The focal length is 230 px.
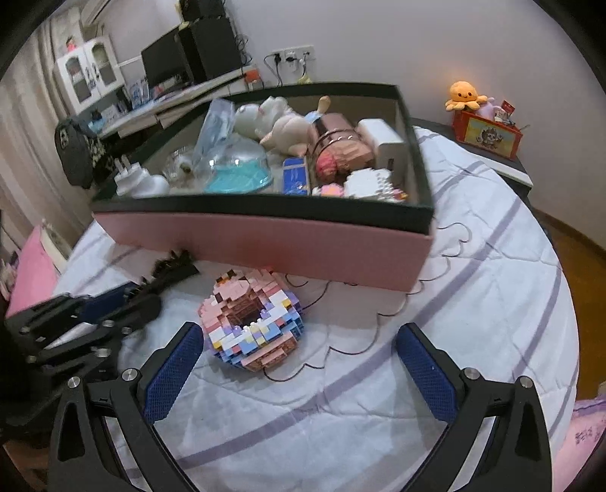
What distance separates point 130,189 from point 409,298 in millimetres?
235

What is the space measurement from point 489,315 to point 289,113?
0.760ft

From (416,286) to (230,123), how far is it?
23.7 centimetres

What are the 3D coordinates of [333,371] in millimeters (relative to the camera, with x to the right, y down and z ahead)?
(16, 54, 103)

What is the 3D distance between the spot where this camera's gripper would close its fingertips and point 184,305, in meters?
0.077

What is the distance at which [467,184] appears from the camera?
161 mm

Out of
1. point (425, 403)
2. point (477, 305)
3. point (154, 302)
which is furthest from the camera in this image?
point (154, 302)

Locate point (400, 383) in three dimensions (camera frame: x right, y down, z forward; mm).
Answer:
(48, 58, 91)

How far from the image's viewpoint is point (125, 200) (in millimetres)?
128

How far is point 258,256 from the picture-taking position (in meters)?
0.131

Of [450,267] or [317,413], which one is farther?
[450,267]

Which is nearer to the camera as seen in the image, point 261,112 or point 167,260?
point 167,260

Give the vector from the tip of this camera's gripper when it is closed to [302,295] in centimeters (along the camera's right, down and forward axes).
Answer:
(0.1, -1.6, 0.1)

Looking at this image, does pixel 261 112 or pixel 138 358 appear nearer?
pixel 138 358

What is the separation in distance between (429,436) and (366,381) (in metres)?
0.045

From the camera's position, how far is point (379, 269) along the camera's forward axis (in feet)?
0.363

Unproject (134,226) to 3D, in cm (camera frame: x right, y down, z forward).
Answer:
(-13.0, -2.7, 15.1)

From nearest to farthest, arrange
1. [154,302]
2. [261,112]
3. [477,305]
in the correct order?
[477,305] < [154,302] < [261,112]

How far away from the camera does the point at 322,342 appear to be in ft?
0.369

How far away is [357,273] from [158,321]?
0.429 feet

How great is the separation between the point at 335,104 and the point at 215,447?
337mm

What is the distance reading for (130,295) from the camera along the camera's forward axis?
0.441 feet

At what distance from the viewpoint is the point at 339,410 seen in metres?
0.090

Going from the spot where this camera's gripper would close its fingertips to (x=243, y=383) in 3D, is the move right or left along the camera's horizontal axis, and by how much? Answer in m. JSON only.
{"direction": "left", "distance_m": 0.029}

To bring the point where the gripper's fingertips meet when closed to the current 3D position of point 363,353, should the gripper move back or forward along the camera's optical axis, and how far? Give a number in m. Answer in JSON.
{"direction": "back", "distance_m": 0.024}

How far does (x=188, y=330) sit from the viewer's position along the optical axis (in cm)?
9.5

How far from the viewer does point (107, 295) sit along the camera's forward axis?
0.413 ft
